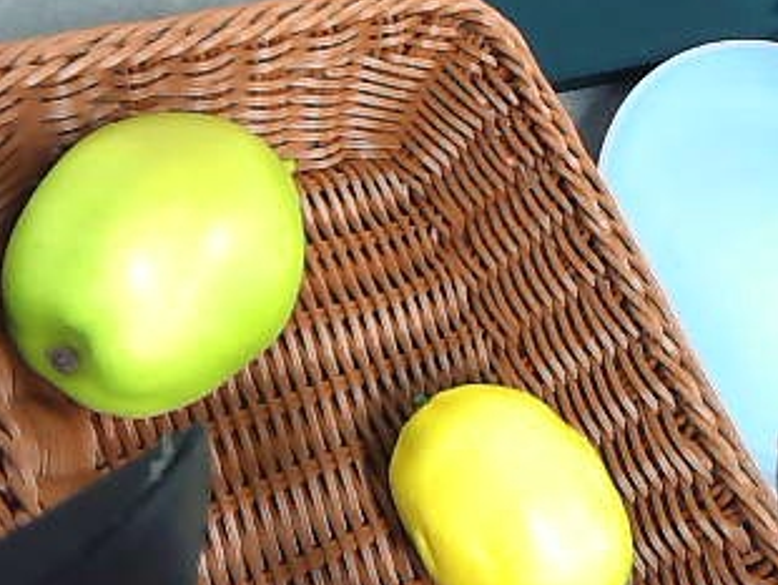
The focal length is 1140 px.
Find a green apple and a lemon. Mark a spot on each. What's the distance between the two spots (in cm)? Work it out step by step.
Green apple: at (159, 242), depth: about 27.7 cm
Lemon: at (510, 505), depth: about 30.2 cm
Difference across the image: about 11.1 cm
Depth difference = 30.2 - 27.7 = 2.5 cm
Straight-line distance = sqrt(difference across the image^2 + depth difference^2) = sqrt(11.1^2 + 2.5^2) = 11.4 cm
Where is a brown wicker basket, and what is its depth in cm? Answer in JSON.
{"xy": [470, 254], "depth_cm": 38.9}
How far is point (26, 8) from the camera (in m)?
0.382
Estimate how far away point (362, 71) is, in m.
0.371
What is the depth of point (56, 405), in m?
0.305
